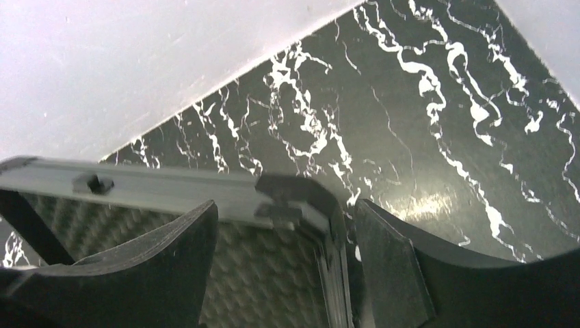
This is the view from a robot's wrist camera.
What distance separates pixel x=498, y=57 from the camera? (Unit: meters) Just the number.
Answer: 0.309
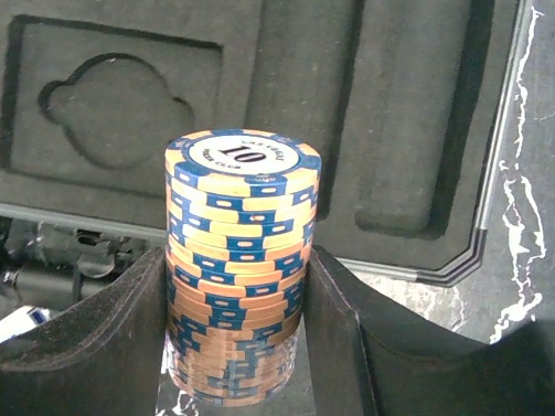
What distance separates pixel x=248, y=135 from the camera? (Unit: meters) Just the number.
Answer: 0.133
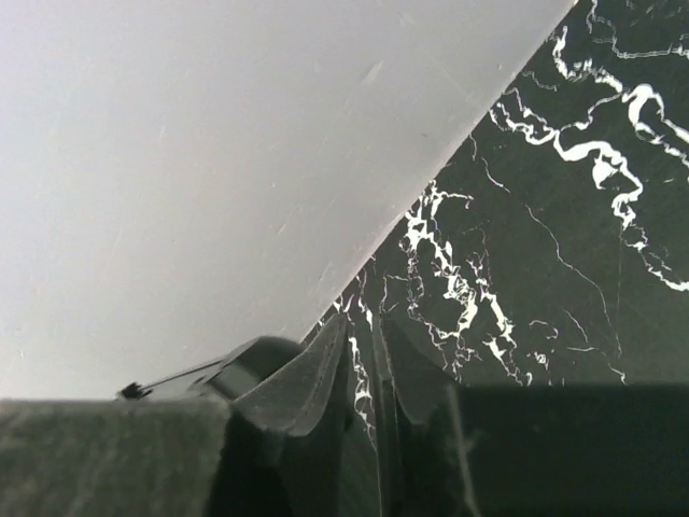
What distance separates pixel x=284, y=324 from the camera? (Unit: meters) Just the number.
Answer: 0.559
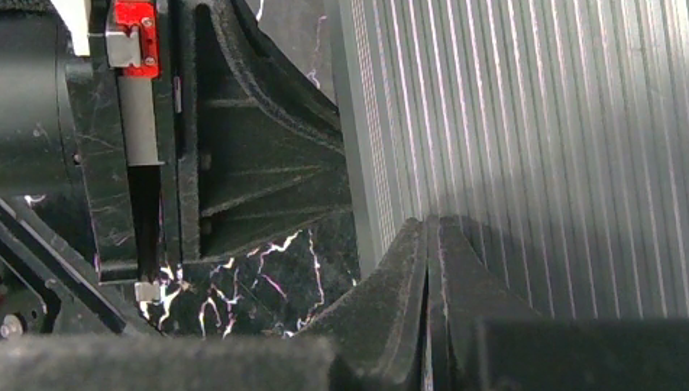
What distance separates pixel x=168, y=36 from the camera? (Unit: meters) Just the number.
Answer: 0.149
